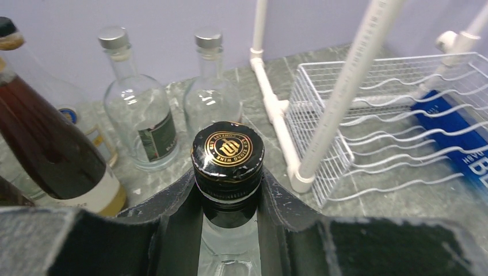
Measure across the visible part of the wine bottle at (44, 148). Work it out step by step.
Real size ≈ 6.5 cm
Opposite edges: (24, 169), (71, 123)
Apparent size = √((71 - 24)² + (169 - 123)²) = 66 px
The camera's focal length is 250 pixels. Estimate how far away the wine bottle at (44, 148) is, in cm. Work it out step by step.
Depth = focal length × real size / apparent size = 250 × 6.5 / 66 = 24.6 cm
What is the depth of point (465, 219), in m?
0.41
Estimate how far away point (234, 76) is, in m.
0.64
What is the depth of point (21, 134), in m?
0.23
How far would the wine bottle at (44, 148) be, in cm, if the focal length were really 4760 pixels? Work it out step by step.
Depth = focal length × real size / apparent size = 4760 × 6.5 / 66 = 468.8 cm
